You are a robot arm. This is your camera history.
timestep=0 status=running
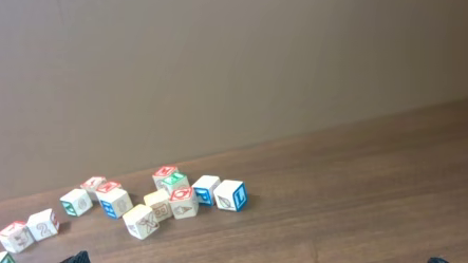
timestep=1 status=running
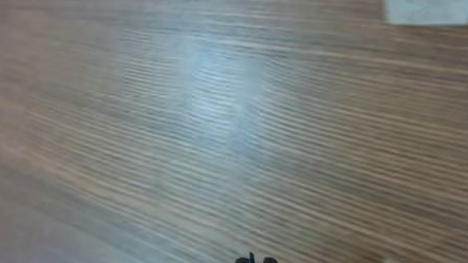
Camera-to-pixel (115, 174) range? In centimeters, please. 19.3 centimetres
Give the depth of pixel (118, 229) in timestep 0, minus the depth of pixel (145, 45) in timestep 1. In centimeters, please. 28.3 centimetres
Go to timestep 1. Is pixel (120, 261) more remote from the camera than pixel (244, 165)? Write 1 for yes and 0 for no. 1
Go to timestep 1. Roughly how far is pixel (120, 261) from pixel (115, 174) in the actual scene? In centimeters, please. 4.7 centimetres
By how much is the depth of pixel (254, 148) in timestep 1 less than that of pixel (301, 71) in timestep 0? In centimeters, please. 43.0 centimetres
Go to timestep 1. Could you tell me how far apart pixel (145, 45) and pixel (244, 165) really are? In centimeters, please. 9.0 centimetres
